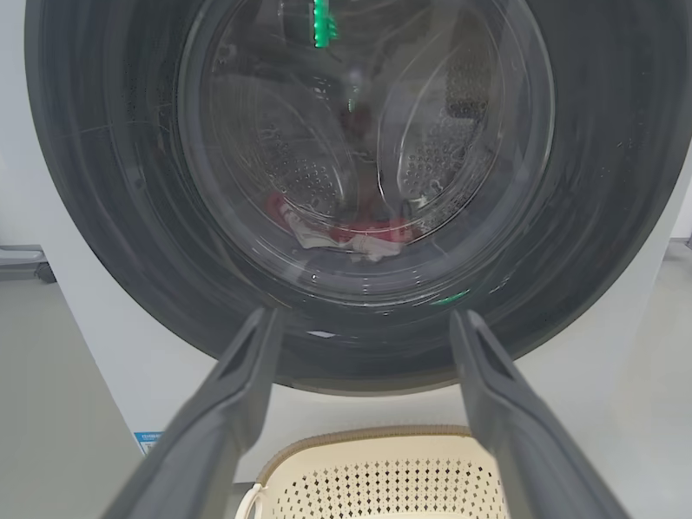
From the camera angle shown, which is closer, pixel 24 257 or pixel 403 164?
pixel 403 164

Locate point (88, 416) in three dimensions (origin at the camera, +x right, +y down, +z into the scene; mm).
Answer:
(-421, 258, 694)

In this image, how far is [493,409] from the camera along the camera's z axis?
0.234 ft

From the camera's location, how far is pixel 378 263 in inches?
17.32

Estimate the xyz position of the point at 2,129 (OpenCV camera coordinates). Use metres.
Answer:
(-0.256, -0.097, 0.326)

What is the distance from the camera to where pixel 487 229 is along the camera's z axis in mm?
388

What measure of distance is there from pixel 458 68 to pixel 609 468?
565 millimetres

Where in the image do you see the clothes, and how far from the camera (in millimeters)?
[373, 233], 460 millimeters

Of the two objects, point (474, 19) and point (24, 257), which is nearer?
point (474, 19)

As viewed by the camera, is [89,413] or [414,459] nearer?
[414,459]

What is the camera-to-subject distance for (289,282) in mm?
414

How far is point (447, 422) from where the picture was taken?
0.484m

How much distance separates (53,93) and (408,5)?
258 mm

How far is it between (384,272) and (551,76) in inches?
8.68

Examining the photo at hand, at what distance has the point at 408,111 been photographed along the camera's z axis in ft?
1.268

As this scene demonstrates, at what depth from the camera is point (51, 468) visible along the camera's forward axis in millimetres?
610

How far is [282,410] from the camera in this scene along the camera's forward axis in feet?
1.546

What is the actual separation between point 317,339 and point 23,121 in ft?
0.930
